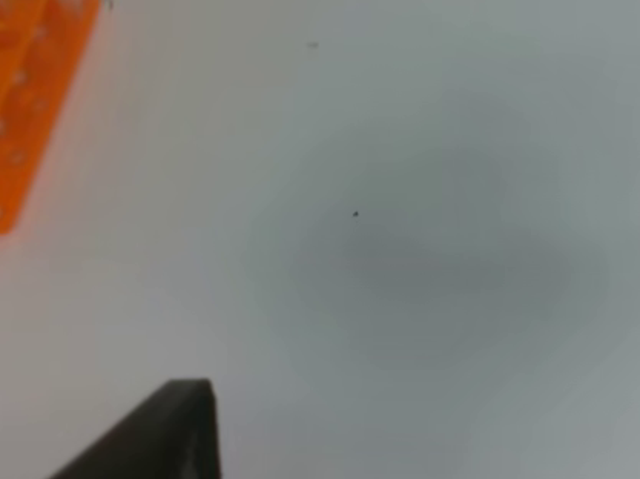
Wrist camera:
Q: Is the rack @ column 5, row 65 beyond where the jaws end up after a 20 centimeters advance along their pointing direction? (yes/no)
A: yes
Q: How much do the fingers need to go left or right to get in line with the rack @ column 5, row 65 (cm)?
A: left 20.3
